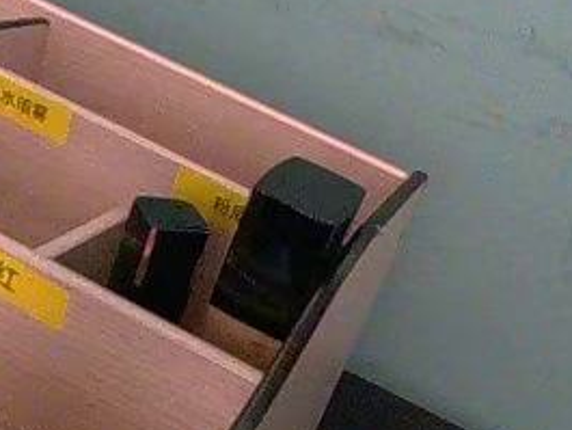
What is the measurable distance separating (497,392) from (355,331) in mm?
142

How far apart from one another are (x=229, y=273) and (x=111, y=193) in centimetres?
7.5

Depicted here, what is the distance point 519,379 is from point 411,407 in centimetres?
5.7

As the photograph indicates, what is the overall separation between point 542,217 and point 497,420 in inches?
4.48

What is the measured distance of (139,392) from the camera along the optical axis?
0.241 meters

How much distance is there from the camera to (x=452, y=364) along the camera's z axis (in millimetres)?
431

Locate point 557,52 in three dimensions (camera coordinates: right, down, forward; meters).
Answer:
(0.119, -0.070, 0.367)

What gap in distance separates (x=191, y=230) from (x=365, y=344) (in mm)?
214

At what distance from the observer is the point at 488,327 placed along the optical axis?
1.369ft

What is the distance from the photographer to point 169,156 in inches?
11.23

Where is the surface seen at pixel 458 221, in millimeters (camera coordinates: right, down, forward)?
(84, 4, 406)

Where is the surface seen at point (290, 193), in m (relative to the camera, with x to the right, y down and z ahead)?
(0.002, -0.006, 0.236)

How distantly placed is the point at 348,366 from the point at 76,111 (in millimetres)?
222

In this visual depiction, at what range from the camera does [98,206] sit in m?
0.301

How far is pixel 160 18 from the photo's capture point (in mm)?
427

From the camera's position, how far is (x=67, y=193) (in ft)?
1.000

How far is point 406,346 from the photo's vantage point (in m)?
0.436

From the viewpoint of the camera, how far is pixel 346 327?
0.956 feet
